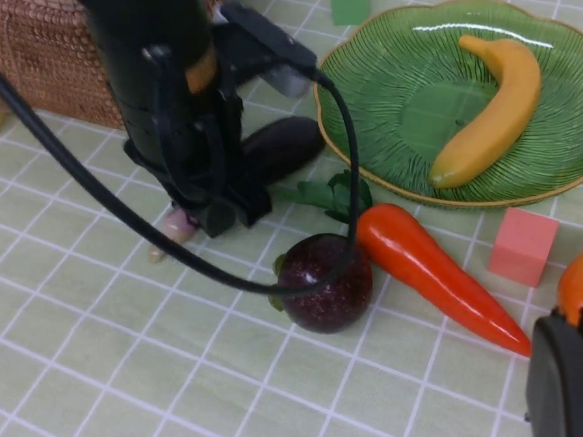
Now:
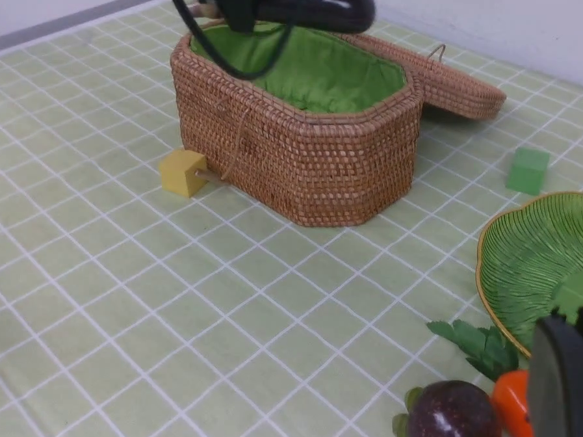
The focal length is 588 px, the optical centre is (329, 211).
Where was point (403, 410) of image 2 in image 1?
[275, 280]
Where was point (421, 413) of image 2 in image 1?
[288, 279]
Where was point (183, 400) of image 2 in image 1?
[49, 350]
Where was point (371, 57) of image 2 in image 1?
out of view
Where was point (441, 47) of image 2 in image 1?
out of view
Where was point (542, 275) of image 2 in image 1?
[386, 103]
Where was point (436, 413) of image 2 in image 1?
[301, 273]
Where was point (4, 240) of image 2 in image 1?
out of view
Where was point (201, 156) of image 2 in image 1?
out of view
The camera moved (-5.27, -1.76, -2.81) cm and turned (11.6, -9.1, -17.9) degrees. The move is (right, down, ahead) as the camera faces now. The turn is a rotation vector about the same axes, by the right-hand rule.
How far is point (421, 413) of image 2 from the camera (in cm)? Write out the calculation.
In image 1: (288, 279)
Lens distortion: small
Corrected for the turn = (288, 279) rotated by (-11.6, 9.1, 17.9) degrees = (342, 400)
Shift in x = 342 - 421 = -79 px
Pixels from centre = 342 - 329 = 13 px
Depth = (focal length · move right - pixels from centre · move ahead) / shift = (588 · (-5.27) - 13 · (-2.81)) / (-79) = (-3098.76 - (-36.53)) / (-79) = -3062.23 / (-79) = 38.8 cm
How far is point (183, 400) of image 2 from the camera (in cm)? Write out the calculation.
In image 1: (49, 350)
Lens distortion: small
Corrected for the turn = (49, 350) rotated by (-11.6, 9.1, 17.9) degrees = (97, 387)
Shift in x = 97 - 183 = -86 px
Pixels from centre = 97 - 329 = -232 px
Depth = (focal length · move right - pixels from centre · move ahead) / shift = (588 · (-5.27) - (-232) · (-2.81)) / (-86) = (-3098.76 - 651.92) / (-86) = -3750.68 / (-86) = 43.6 cm
